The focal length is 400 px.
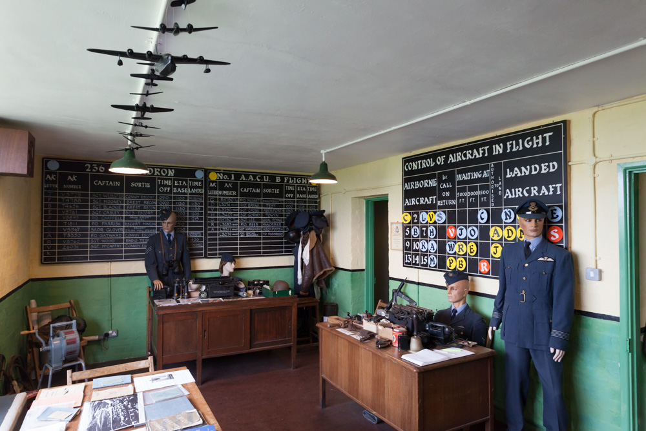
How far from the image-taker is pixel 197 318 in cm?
491

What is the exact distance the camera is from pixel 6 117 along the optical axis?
11.4ft

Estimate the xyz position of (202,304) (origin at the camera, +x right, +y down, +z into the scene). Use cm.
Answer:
(-150, 111, 496)

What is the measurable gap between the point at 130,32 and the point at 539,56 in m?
2.23

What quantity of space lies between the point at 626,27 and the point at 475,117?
1578 mm

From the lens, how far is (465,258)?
435 centimetres

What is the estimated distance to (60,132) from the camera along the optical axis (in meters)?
4.07

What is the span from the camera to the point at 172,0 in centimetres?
171

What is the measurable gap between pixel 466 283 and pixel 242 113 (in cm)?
275

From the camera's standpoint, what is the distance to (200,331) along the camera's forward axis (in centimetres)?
490

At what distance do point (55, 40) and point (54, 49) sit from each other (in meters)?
0.14

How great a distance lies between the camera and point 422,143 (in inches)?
183

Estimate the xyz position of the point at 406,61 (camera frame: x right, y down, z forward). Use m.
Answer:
(0.50, -0.92, 2.40)

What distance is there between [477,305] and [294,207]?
3.61 m

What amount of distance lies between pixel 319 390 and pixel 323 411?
0.52 meters

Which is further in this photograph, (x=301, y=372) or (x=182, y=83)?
(x=301, y=372)

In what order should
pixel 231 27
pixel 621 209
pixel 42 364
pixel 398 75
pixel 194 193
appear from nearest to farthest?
pixel 231 27 → pixel 398 75 → pixel 621 209 → pixel 42 364 → pixel 194 193

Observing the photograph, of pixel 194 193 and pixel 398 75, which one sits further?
pixel 194 193

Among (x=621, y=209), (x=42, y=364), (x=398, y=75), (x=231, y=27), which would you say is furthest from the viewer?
(x=42, y=364)

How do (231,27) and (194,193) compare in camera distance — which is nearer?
(231,27)

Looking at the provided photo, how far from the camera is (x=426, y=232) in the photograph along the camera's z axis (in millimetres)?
4887

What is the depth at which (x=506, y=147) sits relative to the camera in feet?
12.9

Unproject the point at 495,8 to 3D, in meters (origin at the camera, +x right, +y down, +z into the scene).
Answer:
(0.78, -0.94, 1.81)
